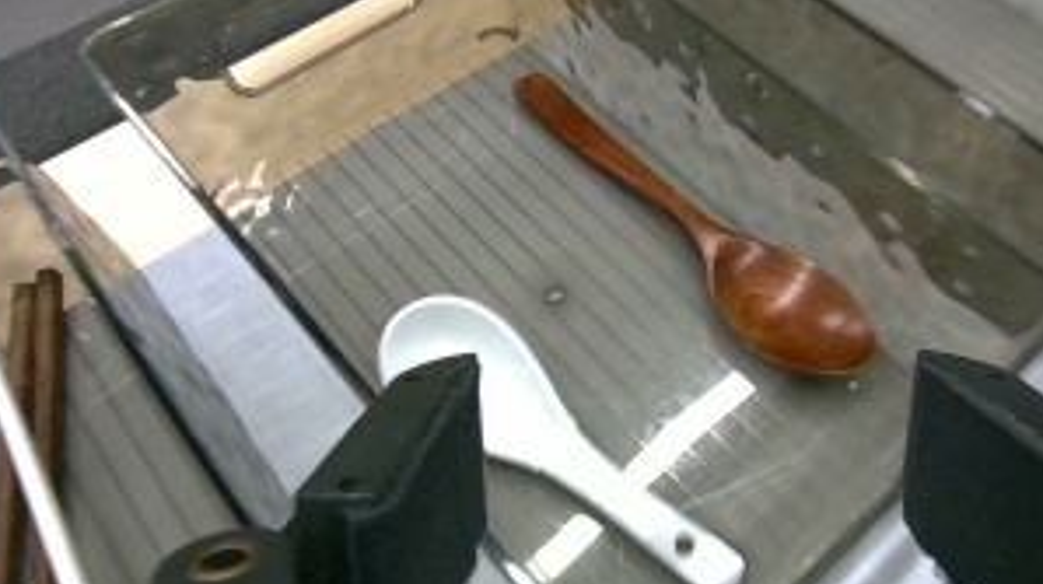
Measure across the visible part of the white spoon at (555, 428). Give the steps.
Actual size: about 13.2 cm
Opposite edges: (397, 317), (744, 560)
Apparent size = sqrt((744 - 397)^2 + (560 - 317)^2) = 424 px
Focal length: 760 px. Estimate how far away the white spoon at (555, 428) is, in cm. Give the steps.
Distance from the camera = focal length * actual size / apparent size = 760 * 13.2 / 424 = 23.7 cm
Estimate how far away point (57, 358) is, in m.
0.257
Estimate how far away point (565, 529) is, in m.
0.240
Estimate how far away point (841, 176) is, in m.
0.234
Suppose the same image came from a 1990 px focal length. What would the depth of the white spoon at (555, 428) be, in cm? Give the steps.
Distance from the camera = focal length * actual size / apparent size = 1990 * 13.2 / 424 = 62.0 cm
